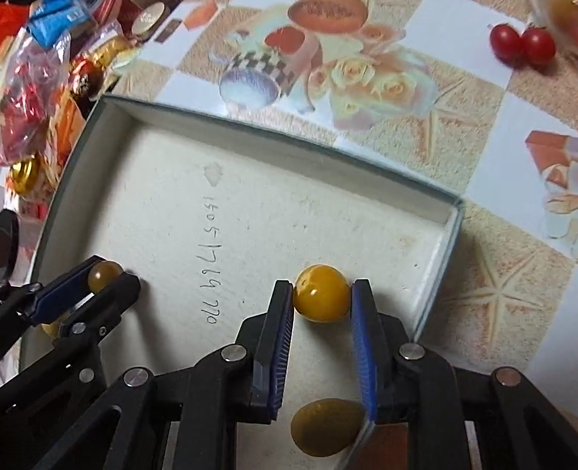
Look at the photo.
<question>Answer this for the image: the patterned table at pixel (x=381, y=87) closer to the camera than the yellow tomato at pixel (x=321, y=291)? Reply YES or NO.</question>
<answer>NO.</answer>
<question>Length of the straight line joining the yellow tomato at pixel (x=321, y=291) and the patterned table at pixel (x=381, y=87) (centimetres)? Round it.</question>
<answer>~11 centimetres.</answer>
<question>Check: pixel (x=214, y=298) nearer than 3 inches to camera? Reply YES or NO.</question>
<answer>NO.</answer>
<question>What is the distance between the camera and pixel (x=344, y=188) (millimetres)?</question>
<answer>~142 millimetres.</answer>
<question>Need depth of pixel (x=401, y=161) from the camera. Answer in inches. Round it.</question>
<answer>~5 inches.</answer>
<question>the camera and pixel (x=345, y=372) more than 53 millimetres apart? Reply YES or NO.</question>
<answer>YES.</answer>
